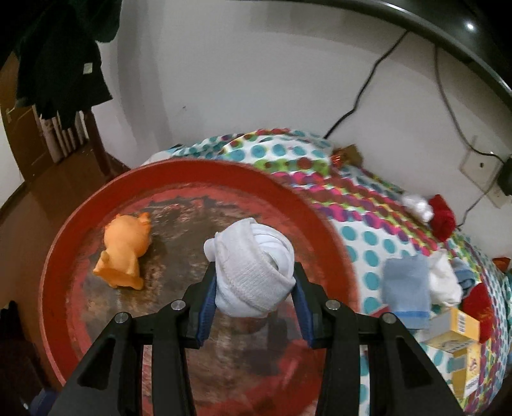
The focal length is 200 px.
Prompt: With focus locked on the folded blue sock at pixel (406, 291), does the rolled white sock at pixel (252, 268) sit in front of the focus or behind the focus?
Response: in front of the focus

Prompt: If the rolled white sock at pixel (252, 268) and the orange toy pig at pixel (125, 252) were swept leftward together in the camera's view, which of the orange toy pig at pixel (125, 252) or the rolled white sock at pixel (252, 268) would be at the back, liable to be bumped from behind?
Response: the rolled white sock

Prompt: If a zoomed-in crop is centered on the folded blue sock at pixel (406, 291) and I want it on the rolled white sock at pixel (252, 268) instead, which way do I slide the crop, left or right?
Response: left

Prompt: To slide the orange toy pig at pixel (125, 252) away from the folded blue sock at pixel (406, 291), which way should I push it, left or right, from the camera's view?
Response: left

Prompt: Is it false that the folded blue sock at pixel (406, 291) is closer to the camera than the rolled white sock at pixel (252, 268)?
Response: yes

